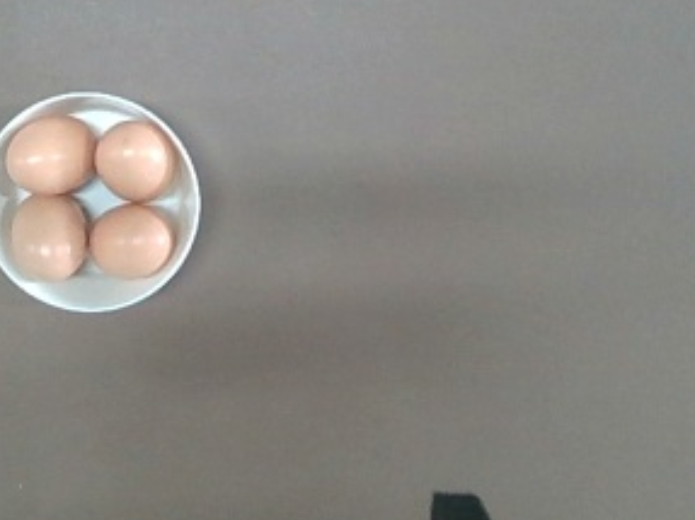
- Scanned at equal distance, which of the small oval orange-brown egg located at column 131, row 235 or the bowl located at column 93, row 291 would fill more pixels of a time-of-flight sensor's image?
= the bowl
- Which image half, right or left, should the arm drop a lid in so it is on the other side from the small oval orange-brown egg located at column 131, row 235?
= right
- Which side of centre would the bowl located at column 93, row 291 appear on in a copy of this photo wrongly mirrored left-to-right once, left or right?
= right
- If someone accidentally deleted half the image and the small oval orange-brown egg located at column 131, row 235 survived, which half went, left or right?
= right
